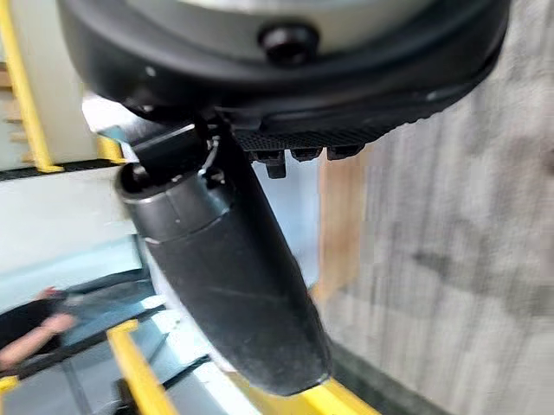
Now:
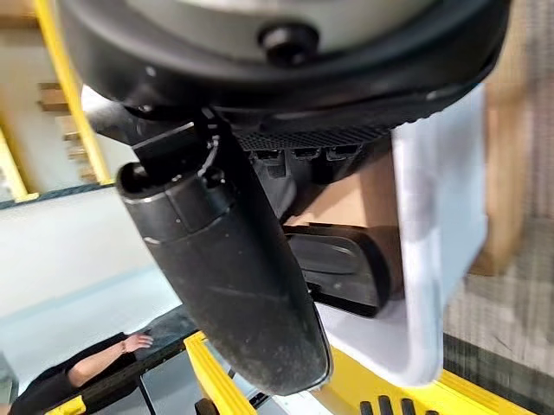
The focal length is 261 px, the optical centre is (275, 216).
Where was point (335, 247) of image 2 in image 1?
hidden
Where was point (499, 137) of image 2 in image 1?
[346, 214]
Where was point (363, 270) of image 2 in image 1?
hidden
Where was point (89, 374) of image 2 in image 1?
[27, 352]
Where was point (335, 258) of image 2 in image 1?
hidden
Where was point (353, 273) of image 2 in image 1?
hidden
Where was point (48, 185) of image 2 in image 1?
out of view
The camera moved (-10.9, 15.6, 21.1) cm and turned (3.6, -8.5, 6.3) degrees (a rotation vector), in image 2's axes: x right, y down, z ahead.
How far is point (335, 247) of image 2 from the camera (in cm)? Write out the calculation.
In image 1: hidden, so can't triangulate
Estimated depth ≈ 38.6 cm
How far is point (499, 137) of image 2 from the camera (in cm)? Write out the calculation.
In image 1: (346, 214)
Lens distortion: small
With the camera's turn undone = (346, 214) rotated by (-3.6, 8.5, -6.3) degrees = (390, 220)
Shift in x = 390 − 499 = -109 px
Pixels from centre = 390 − 275 = 115 px
Depth = (focal length × move right − pixels from centre × move ahead) / shift = (261 × (-10.9) − 115 × 21.1) / (-109) = (-2844.9 − 2426.5) / (-109) = -5271.4 / (-109) = 48.4 cm
